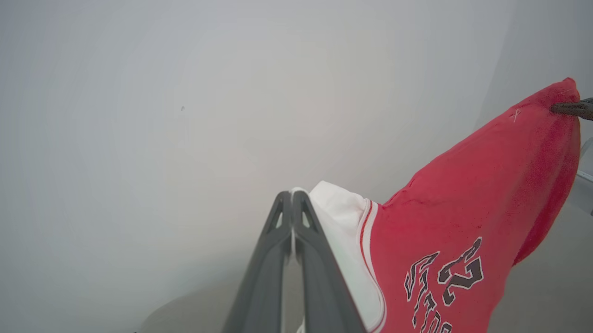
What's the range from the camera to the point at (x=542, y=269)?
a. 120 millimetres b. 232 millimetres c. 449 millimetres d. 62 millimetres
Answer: c
